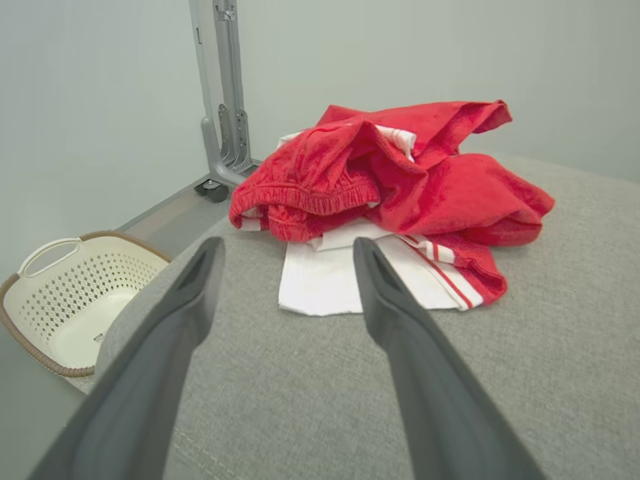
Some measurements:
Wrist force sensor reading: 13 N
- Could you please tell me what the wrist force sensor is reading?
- 13 N
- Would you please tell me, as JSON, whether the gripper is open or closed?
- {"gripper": "open"}
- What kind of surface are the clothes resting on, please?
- A grey, fabric-covered surface
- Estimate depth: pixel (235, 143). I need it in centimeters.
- 101.1cm.
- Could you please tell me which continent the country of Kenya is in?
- Africa
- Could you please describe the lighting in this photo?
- The scene is lit brightly and fairly evenly.
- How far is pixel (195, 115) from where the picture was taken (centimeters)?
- 83.8cm.
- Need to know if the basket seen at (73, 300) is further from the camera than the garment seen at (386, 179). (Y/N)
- Y.
